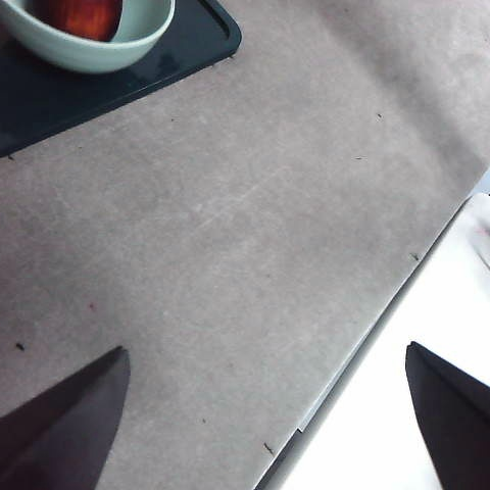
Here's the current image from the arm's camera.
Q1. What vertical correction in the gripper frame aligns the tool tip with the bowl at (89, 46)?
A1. 3.4 inches up

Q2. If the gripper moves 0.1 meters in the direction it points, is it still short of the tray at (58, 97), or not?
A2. yes

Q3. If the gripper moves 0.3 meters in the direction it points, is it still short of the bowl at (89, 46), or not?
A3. no

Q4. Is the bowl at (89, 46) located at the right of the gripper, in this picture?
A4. no

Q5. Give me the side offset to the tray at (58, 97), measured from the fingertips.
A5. 5.8 inches left

